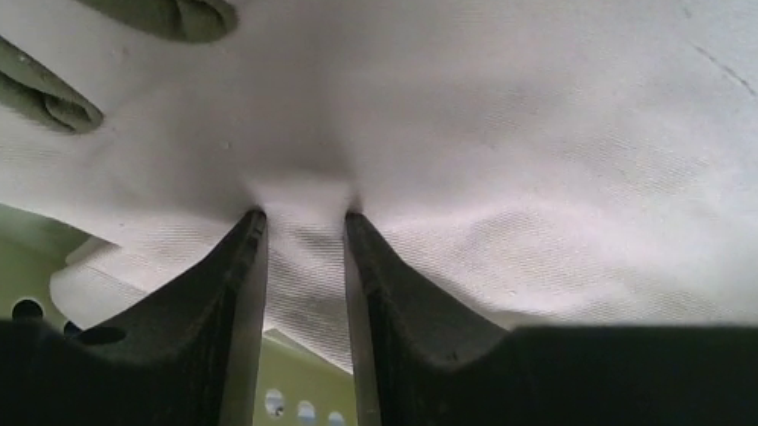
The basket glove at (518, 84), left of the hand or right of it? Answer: Right
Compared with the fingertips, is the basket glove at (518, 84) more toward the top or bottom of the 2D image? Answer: Top
